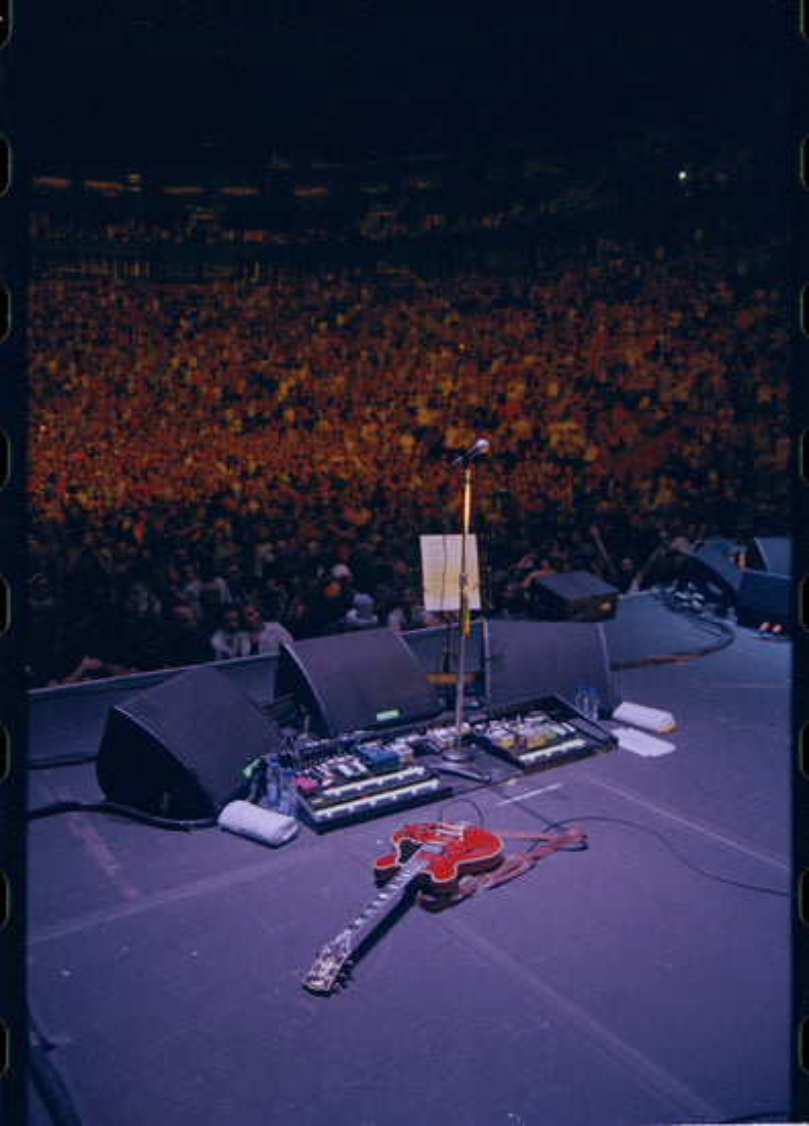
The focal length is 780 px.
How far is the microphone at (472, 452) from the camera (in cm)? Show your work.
Opposite edges: (455, 464), (489, 442)
True size parallel to the image plane ≈ 13.7 cm
Size in the image = sqrt((489 - 455)^2 + (464 - 442)^2) = 40 px
Distance from the camera = focal length * true size / size in the image = 780 * 13.7 / 40 = 267.1 cm
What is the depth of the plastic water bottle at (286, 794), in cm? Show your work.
Opposite edges: (289, 770), (287, 816)
True size parallel to the image plane ≈ 15.7 cm
Size in the image = sqrt((289 - 287)^2 + (816 - 770)^2) = 46 px
Distance from the camera = focal length * true size / size in the image = 780 * 15.7 / 46 = 266.2 cm
